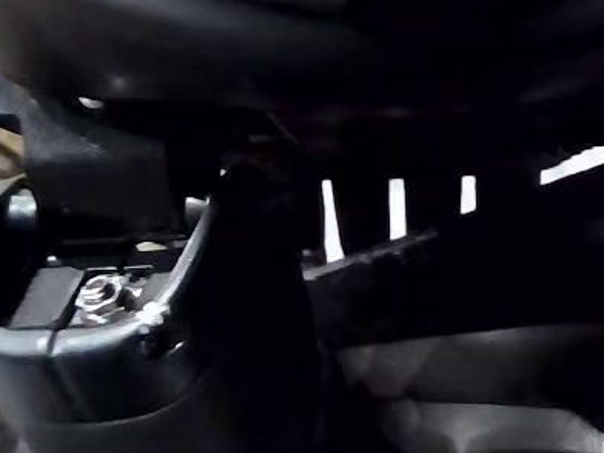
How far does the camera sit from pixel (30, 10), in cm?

5.1 centimetres or so.

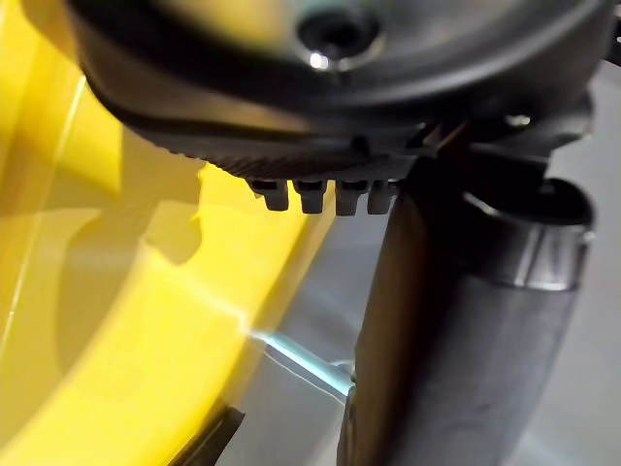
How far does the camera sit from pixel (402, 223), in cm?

5.7 centimetres or so.

